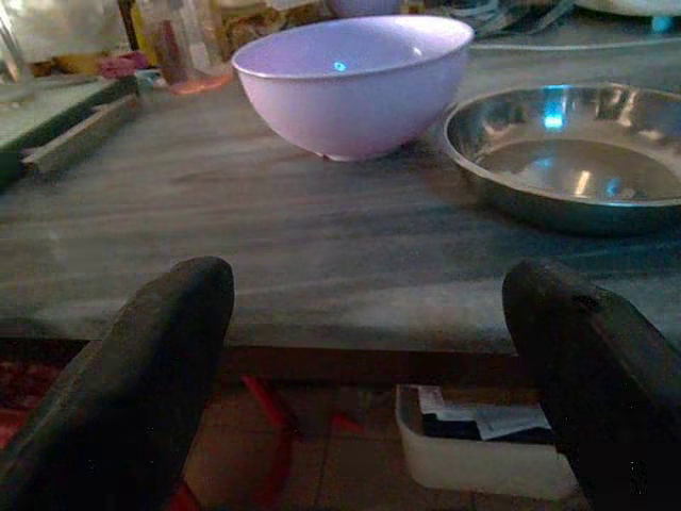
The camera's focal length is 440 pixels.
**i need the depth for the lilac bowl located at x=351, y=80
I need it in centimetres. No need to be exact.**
Around 20 centimetres.

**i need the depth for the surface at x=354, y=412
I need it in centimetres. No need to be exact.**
Around 90 centimetres.

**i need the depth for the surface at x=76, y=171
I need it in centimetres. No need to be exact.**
Around 31 centimetres.

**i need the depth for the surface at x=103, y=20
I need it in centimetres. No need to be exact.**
Around 46 centimetres.

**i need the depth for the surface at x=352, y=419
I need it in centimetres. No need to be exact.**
Around 89 centimetres.

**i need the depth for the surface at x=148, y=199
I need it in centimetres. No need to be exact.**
Around 26 centimetres.

